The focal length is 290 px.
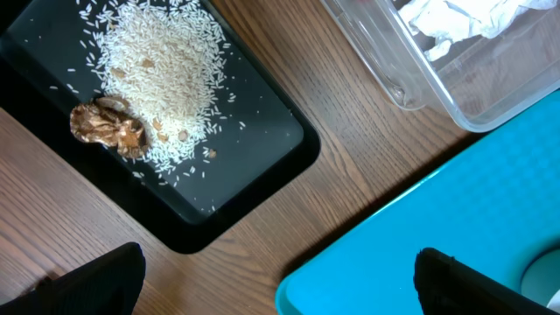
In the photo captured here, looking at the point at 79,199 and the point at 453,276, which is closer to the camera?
the point at 453,276

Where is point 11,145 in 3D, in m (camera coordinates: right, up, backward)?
(-0.271, 0.013, -0.282)

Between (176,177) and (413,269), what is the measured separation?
0.308 meters

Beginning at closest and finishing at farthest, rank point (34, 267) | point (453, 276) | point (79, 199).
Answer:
point (453, 276) < point (79, 199) < point (34, 267)

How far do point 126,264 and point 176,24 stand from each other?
22.8cm

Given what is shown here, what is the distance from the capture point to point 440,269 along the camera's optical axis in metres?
0.082

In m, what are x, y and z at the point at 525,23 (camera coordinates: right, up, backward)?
(0.227, 0.126, -0.262)

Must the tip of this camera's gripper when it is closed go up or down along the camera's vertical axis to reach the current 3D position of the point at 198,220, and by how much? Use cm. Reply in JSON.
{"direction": "down", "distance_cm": 3.6}

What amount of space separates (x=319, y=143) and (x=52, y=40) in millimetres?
263

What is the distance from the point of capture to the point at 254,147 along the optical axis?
0.960 feet

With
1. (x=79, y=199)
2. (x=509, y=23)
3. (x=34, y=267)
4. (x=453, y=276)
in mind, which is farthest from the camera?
(x=34, y=267)

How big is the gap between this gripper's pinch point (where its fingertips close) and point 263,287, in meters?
0.293

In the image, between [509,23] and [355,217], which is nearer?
[509,23]

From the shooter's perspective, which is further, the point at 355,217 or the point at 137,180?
the point at 355,217

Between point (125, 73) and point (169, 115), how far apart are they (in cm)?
5.2

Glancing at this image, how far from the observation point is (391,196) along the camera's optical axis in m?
0.322

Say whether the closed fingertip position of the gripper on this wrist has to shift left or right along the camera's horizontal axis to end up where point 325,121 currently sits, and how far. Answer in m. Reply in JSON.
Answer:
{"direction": "right", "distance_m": 0.045}

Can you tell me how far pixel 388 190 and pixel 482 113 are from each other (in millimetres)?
132

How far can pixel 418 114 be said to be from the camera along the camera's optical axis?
0.958 feet

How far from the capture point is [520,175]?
0.319 metres

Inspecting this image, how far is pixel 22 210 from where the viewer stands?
0.306 meters

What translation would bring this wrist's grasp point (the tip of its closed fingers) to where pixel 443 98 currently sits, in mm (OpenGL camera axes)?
(110, 75, -96)

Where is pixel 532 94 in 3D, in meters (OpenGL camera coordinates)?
(0.168, 0.043, -0.188)

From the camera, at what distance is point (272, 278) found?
0.353 meters

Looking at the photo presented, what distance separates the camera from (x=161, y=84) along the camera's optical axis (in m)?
0.263

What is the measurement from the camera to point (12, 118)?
27.4cm

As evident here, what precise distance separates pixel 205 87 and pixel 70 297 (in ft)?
0.752
